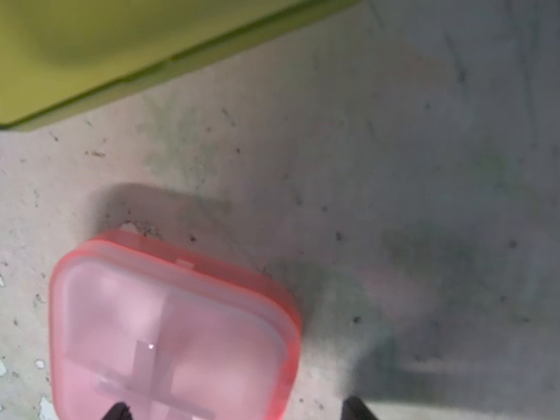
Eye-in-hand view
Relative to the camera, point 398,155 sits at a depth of eight centimetres.
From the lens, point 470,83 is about eight centimetres away.
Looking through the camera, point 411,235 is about nine centimetres away.
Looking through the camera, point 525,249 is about nine centimetres away.
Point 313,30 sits eight centimetres from the camera.
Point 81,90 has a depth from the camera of eight centimetres.
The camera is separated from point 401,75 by eight centimetres.
